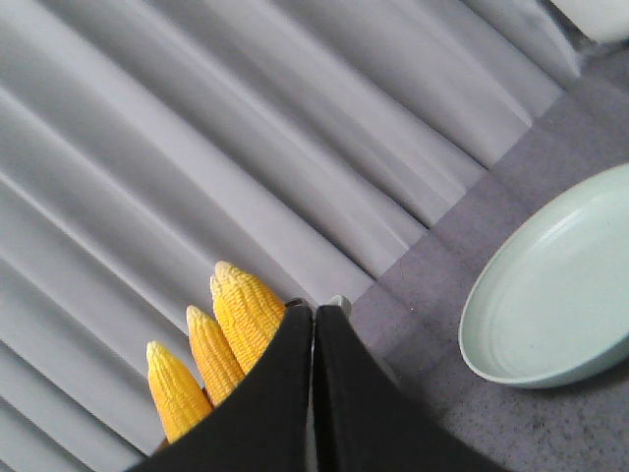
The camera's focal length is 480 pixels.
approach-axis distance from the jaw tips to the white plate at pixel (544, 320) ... 207 millimeters
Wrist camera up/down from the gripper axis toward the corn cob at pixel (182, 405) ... Down
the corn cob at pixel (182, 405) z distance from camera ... 481 millimeters
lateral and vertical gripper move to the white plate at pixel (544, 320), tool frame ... 173 millimeters to the right, 128 millimeters down
